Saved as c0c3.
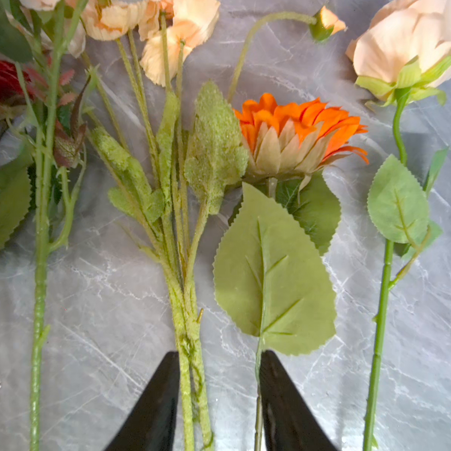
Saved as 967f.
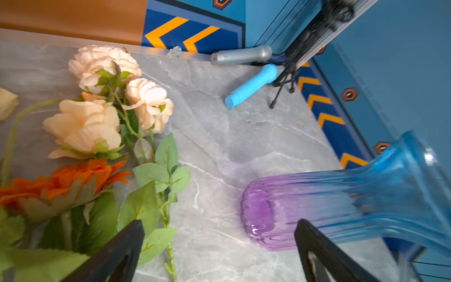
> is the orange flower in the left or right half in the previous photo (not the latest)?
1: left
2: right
2
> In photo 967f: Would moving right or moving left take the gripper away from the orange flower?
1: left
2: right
2
